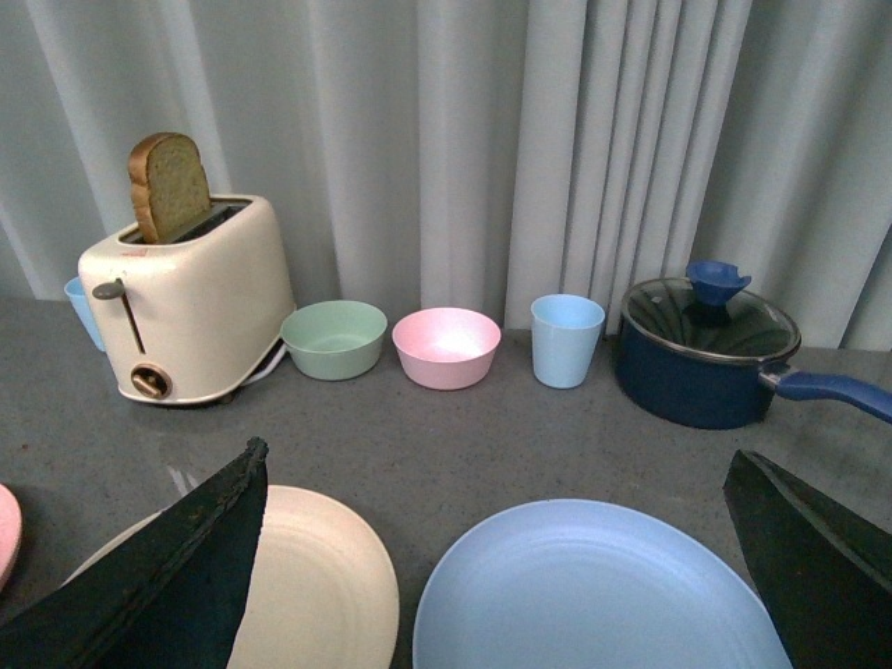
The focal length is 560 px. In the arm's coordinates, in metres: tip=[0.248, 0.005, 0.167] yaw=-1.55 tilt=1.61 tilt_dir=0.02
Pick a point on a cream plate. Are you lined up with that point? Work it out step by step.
Cream plate: pixel (314, 577)
Spot straight below the gripper: below the picture
Offset right in the picture ≈ -0.106 m
Offset up in the picture ≈ 0.183 m
Picture right, in the arm's axes = (cos(yaw), sin(yaw)) = (cos(-1.55), sin(-1.55)) = (0.021, -1.000)
Picture up, in the arm's axes = (-sin(yaw), cos(yaw)) = (1.000, 0.021)
Move = offset right × picture right + offset up × picture up = -0.106 × (0.021, -1.000) + 0.183 × (1.000, 0.021) = (0.181, 0.110) m
New position = tip + move = (0.248, 0.005) + (0.181, 0.110) = (0.429, 0.115) m
Distance to move = √(0.181² + 0.110²) = 0.212 m
Lined up (within 0.02 m)? 0.212 ≥ 0.02, so no
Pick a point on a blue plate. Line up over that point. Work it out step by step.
Blue plate: pixel (600, 593)
Spot straight below the gripper: below the picture
Offset right in the picture ≈ 0.090 m
Offset up in the picture ≈ 0.177 m
Picture right, in the arm's axes = (cos(yaw), sin(yaw)) = (cos(-1.55), sin(-1.55)) = (0.021, -1.000)
Picture up, in the arm's axes = (-sin(yaw), cos(yaw)) = (1.000, 0.021)
Move = offset right × picture right + offset up × picture up = 0.090 × (0.021, -1.000) + 0.177 × (1.000, 0.021) = (0.179, -0.086) m
New position = tip + move = (0.248, 0.005) + (0.179, -0.086) = (0.427, -0.081) m
Distance to move = √(0.179² + (-0.086)²) = 0.199 m
Lined up to begin with (within 0.02 m)? 0.199 ≥ 0.02, so no
